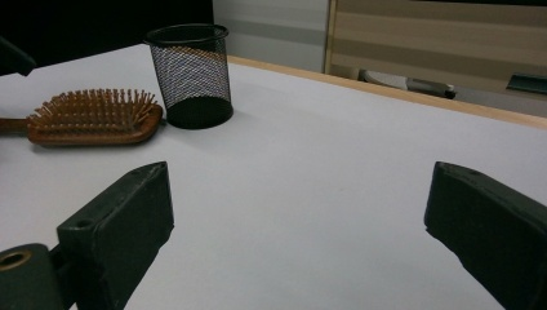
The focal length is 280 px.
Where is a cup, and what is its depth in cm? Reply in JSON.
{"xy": [187, 45], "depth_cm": 27.1}
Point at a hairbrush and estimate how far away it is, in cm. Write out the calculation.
Location: (89, 116)
Edge pixels: (27, 116), (160, 116)
Apparent span = 160 - 27 = 133 px
True span ≈ 13.9 cm
Distance from the camera = focal length * true span / apparent span = 280 * 13.9 / 133 = 29.3 cm
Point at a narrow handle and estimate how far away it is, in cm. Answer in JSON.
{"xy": [14, 127], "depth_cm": 30.5}
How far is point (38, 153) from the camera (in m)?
0.283
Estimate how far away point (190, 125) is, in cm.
31.8
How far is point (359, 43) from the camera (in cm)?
138.3
